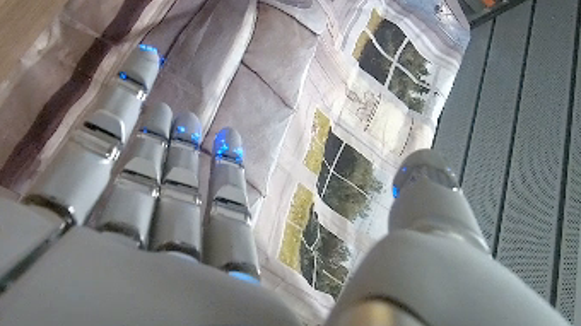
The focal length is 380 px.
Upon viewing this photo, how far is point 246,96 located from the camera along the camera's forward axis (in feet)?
2.310

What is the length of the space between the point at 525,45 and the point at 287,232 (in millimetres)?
1861

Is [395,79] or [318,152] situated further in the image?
[395,79]

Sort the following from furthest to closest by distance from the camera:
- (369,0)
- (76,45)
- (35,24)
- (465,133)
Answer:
(465,133), (369,0), (76,45), (35,24)

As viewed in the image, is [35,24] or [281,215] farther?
[281,215]

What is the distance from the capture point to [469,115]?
6.879 feet

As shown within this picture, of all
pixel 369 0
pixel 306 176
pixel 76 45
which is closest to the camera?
pixel 76 45

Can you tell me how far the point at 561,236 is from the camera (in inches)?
59.07

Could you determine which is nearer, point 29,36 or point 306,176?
point 29,36

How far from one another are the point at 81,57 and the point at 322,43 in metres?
0.518

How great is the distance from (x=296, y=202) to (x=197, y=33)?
34.8 cm

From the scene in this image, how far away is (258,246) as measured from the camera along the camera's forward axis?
0.640 m

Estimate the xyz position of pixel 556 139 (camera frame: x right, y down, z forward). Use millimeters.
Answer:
(998, -85, 1707)

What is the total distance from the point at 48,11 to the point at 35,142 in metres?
0.194

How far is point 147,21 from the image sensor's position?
25.71 inches

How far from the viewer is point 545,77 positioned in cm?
188.8

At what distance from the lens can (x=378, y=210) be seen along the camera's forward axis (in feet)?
3.020

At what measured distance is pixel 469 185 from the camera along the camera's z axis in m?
1.871

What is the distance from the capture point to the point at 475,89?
2.148m

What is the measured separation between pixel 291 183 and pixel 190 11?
0.366 metres

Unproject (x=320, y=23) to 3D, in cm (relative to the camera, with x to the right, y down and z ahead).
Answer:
(5.9, -28.8, 87.6)

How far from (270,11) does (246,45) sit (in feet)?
0.366

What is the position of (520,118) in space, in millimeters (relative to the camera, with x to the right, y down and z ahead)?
(959, -177, 1869)
